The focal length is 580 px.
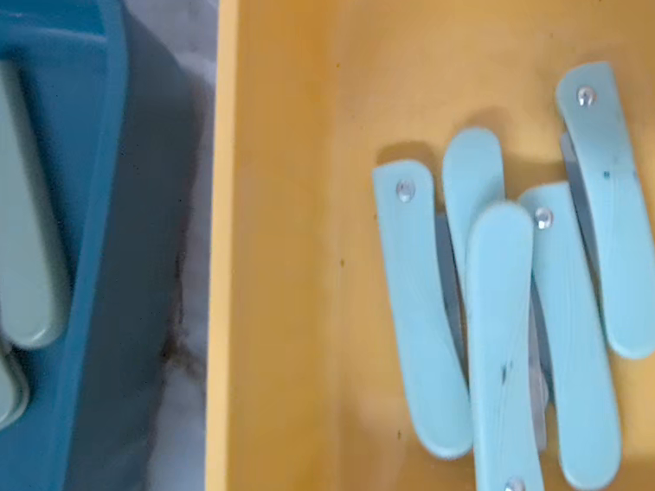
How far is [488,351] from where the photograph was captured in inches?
7.20

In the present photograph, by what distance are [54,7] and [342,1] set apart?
0.10m

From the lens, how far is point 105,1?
175 mm

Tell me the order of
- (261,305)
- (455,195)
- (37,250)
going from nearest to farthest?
(261,305)
(455,195)
(37,250)

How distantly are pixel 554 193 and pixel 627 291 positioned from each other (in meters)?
0.04

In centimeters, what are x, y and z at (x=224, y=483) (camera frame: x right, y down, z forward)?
(-2.3, 5.5, 15.7)

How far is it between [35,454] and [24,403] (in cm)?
1.8

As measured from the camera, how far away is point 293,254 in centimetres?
19.3

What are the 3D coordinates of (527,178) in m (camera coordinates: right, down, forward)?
(0.073, -0.023, 0.201)

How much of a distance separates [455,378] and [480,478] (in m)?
0.03

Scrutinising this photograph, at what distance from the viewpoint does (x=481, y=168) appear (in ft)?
0.64

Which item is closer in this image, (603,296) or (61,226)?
(603,296)

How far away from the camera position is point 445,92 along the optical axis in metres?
0.21

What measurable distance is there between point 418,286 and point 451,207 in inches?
1.10

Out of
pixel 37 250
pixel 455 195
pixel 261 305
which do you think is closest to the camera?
pixel 261 305

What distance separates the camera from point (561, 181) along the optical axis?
0.20 meters

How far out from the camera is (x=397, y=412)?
0.687 feet

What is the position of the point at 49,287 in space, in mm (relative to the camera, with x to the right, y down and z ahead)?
(-93, 13, 236)

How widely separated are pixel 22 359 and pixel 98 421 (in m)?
0.08

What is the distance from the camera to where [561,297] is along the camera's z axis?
186 millimetres

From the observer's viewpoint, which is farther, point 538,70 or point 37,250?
point 37,250

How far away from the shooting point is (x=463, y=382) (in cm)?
19.4
